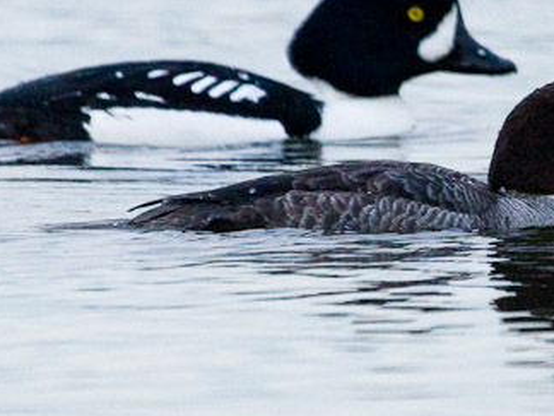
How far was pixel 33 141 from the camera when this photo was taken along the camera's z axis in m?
15.2

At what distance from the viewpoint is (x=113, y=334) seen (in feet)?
30.0

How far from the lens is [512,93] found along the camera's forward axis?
18.1 m

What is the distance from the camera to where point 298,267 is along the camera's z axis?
34.7ft

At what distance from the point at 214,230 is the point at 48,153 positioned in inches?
146

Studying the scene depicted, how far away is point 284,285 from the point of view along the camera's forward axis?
33.3 ft

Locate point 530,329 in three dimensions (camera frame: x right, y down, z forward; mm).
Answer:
(904, 433, 9318)

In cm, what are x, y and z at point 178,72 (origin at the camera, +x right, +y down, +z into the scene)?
(-58, -80, 1547)

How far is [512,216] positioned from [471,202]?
0.26 metres

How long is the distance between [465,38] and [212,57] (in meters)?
2.90

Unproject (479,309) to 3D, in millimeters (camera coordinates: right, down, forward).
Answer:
(753, 375, 9731)

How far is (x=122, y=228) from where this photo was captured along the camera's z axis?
37.9 ft

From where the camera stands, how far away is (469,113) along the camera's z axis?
57.0ft

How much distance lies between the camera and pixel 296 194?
11488 mm

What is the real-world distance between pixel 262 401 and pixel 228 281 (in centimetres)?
215

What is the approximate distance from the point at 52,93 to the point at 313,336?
654 cm

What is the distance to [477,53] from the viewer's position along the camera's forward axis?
16.5 m

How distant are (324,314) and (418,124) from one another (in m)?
7.48
